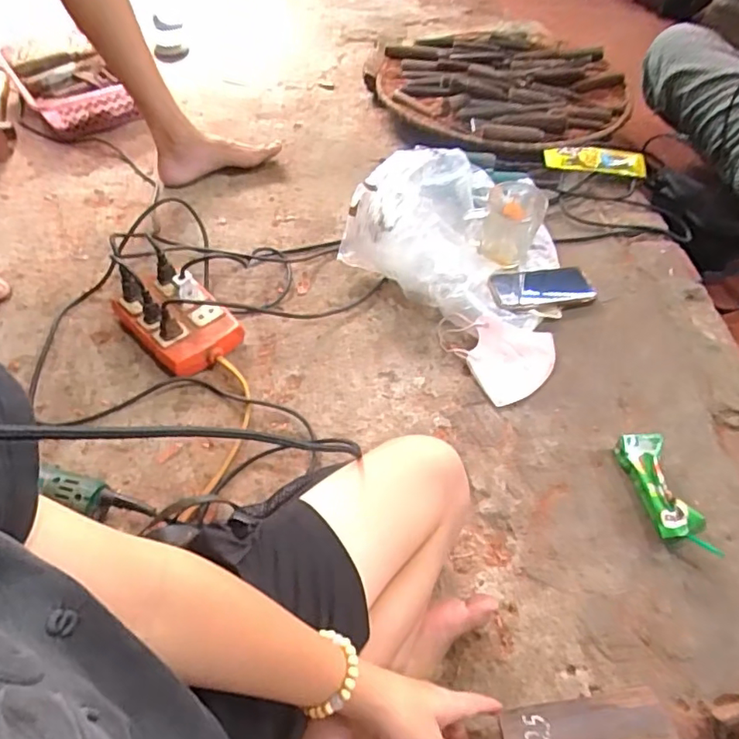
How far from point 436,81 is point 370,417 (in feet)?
2.429

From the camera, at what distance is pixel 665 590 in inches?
20.95

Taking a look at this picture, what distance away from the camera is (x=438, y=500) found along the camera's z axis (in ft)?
1.468

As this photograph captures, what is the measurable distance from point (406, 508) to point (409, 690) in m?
0.128

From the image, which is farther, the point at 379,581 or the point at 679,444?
the point at 679,444

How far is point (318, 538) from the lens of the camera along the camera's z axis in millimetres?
405

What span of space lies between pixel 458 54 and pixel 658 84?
0.396m

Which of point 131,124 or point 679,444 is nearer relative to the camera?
point 679,444

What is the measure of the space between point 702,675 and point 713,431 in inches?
10.45

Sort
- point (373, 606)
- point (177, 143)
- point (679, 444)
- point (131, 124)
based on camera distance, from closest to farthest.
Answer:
point (373, 606) < point (679, 444) < point (177, 143) < point (131, 124)

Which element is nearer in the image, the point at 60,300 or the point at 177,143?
the point at 60,300

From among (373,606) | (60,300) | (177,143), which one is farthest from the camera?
(177,143)

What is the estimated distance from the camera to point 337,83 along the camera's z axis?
1.197 meters

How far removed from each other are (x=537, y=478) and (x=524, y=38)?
993mm

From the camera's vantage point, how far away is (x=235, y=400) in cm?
66.6

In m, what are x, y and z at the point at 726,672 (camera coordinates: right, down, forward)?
(0.319, 0.271, 0.481)

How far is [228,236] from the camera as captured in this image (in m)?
0.870

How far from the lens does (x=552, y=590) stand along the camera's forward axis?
1.760 feet

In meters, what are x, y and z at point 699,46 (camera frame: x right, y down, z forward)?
(0.565, -0.553, 0.921)

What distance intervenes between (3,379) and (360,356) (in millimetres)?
520

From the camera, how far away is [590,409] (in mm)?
658

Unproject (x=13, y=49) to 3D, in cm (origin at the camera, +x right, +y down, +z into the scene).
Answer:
(-69.1, -62.0, 104.5)

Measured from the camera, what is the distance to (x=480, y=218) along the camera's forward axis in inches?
31.23
